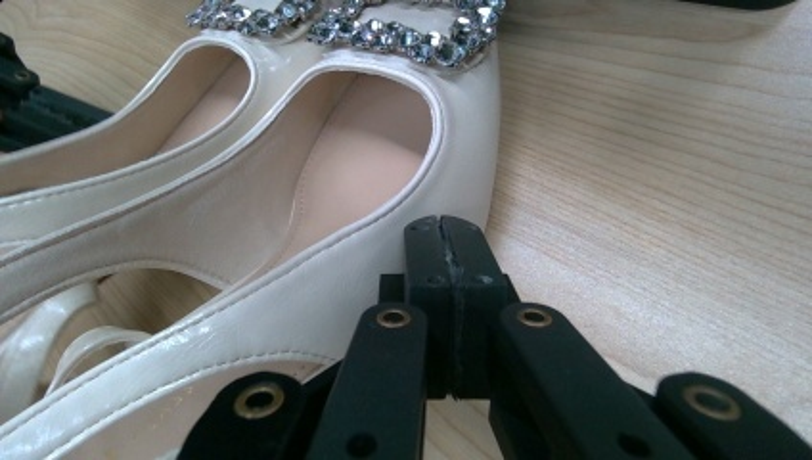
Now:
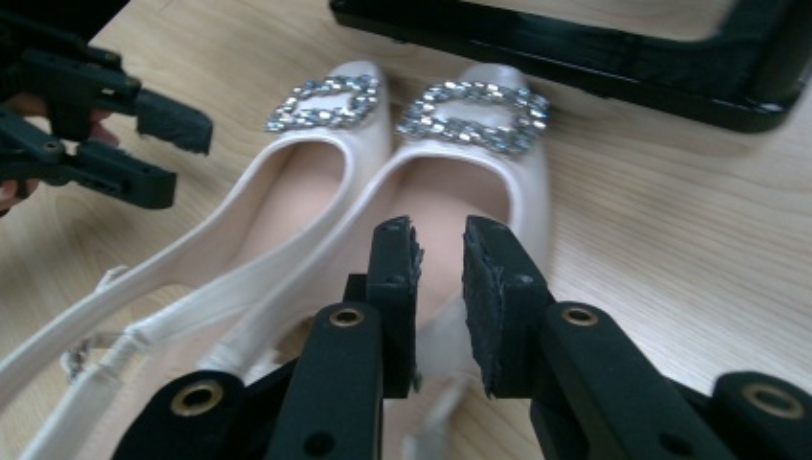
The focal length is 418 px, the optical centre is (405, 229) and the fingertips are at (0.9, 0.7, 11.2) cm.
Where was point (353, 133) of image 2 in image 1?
[271, 46]
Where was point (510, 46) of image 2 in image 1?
out of view
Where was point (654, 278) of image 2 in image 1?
[639, 200]
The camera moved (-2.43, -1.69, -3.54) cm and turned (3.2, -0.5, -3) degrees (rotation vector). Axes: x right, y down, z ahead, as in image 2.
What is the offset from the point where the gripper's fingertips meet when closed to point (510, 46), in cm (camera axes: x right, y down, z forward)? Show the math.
Match in image 1: out of view, so can't triangulate
Depth by eye ~ 21.7 cm
Right of the camera = (x - centre x) * depth / focal length = (510 - 405) * 21.7 / 418 = 5.5 cm
Down from the camera = (y - centre y) * depth / focal length = (46 - 229) * 21.7 / 418 = -9.5 cm
From the fingertips = (right, down, depth) - fingertips = (5.5, -9.5, 21.7) - (0.9, 0.7, 11.2) = (4.6, -10.2, 10.5) cm
Between the fingers? no
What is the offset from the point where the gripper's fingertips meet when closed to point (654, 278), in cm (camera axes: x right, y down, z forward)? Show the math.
Match in image 1: (639, 200)
Lens distortion: small
Corrected for the turn = (639, 200) rotated by (-3.2, 0.5, 3) degrees = (644, 236)
Shift in y = 236 - 278 = -42 px
Pixels from centre = 236 - 229 = 7 px
Depth = (focal length * move down - pixels from centre * move ahead) / shift = (418 * (-1.69) - 7 * (-3.54)) / (-42) = (-706.42 - (-24.78)) / (-42) = -681.64 / (-42) = 16.2 cm
Right of the camera = (x - centre x) * depth / focal length = (654 - 405) * 16.2 / 418 = 9.7 cm
Down from the camera = (y - centre y) * depth / focal length = (278 - 229) * 16.2 / 418 = 1.9 cm
From the fingertips = (right, down, depth) - fingertips = (9.7, 1.9, 16.2) - (0.9, 0.7, 11.2) = (8.8, 1.2, 5.0) cm
Between the fingers? no
